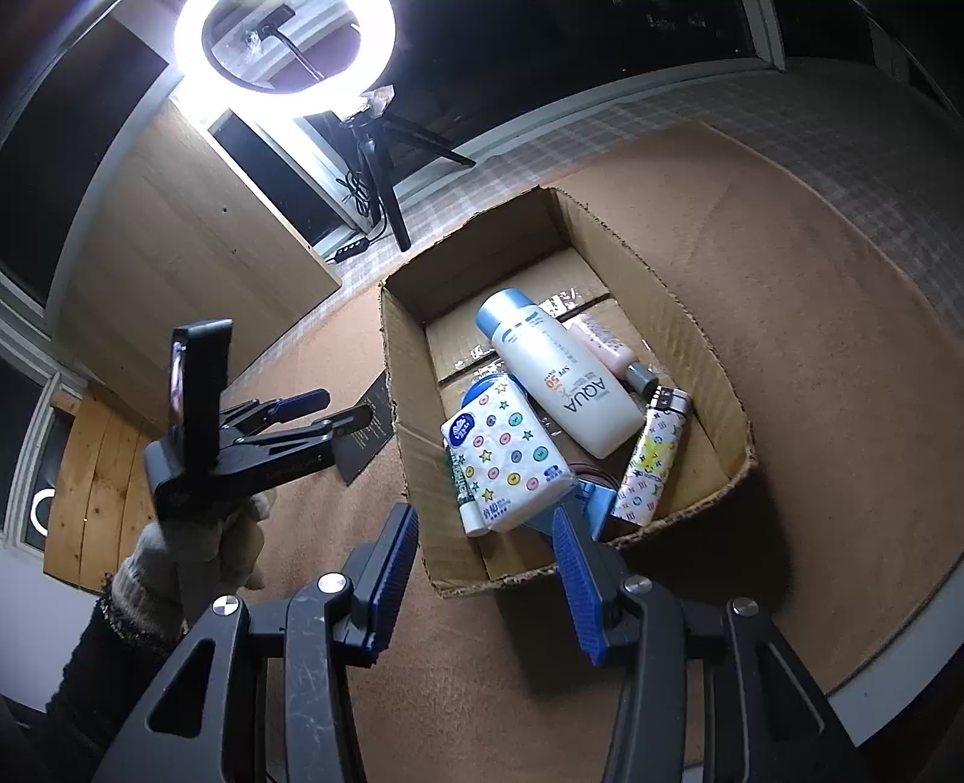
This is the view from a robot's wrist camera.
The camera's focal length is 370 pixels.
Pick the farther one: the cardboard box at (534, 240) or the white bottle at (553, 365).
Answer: the cardboard box
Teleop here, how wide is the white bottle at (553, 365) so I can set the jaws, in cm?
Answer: 4.5 centimetres
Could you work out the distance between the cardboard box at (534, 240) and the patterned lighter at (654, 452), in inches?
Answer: 8.5 inches
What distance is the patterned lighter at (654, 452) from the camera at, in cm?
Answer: 18.8 centimetres
